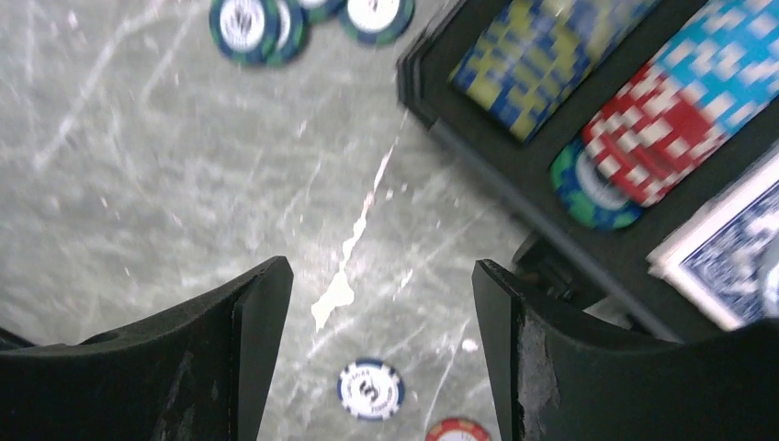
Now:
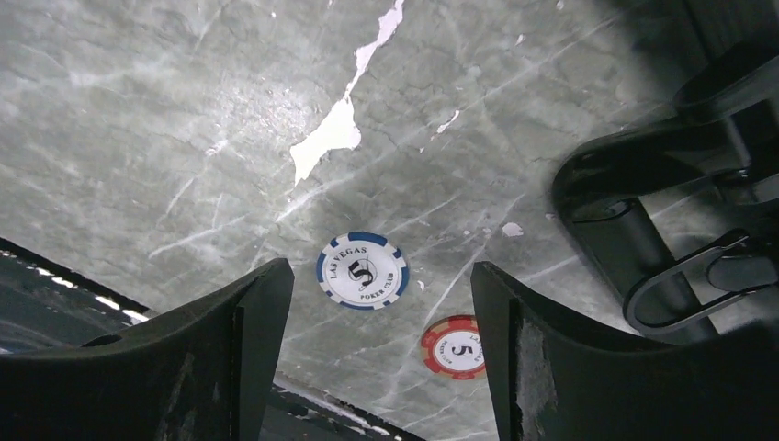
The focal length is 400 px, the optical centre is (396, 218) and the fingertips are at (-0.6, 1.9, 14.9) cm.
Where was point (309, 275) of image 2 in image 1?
[333, 396]
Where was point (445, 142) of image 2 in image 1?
[408, 291]
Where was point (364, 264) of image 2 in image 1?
[370, 382]
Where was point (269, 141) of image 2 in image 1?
[297, 305]
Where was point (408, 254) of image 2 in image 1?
[400, 371]
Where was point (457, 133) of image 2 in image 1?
[415, 284]
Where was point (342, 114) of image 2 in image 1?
[340, 281]
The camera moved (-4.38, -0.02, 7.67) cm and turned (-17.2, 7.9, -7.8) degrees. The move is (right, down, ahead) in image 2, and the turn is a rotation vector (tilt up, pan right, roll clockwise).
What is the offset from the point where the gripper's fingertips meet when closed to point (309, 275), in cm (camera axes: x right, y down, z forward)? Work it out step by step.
Match in image 1: (333, 396)
Lens distortion: small
Without the rotation = (333, 396) rotated by (17.2, -7.9, 7.8) degrees = (267, 256)
Shift in x = 267 - 309 = -42 px
Pixels from centre = 267 - 396 = -129 px
Depth = (focal length * move right - pixels from centre * move ahead) / shift = (400 * (-4.38) - (-129) * 7.67) / (-42) = (-1752 - (-989.43)) / (-42) = -762.57 / (-42) = 18.2 cm
Right of the camera = (x - centre x) * depth / focal length = (309 - 396) * 18.2 / 400 = -4.0 cm
Down from the camera = (y - centre y) * depth / focal length = (275 - 218) * 18.2 / 400 = 2.6 cm
From the fingertips = (right, down, depth) - fingertips = (-4.0, 2.6, 18.2) - (-0.6, 1.9, 14.9) = (-3.4, 0.7, 3.3) cm
If I closed now, would that point be between the fingertips? no
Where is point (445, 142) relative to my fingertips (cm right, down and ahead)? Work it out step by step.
Match in image 1: (408, 291)
Lens distortion: small
Without the rotation = (408, 291) rotated by (17.2, -7.9, 7.8) degrees = (351, 167)
Shift in x = 351 - 445 = -94 px
Pixels from centre = 351 - 396 = -45 px
Depth = (focal length * move right - pixels from centre * move ahead) / shift = (400 * (-4.38) - (-45) * 7.67) / (-94) = (-1752 - (-345.15)) / (-94) = -1406.85 / (-94) = 15.0 cm
Right of the camera = (x - centre x) * depth / focal length = (445 - 396) * 15.0 / 400 = 1.8 cm
Down from the camera = (y - centre y) * depth / focal length = (142 - 218) * 15.0 / 400 = -2.9 cm
From the fingertips = (right, down, depth) - fingertips = (1.8, -2.9, 15.0) - (-0.6, 1.9, 14.9) = (2.4, -4.8, 0.1) cm
If I closed now, would that point be between the fingertips? no
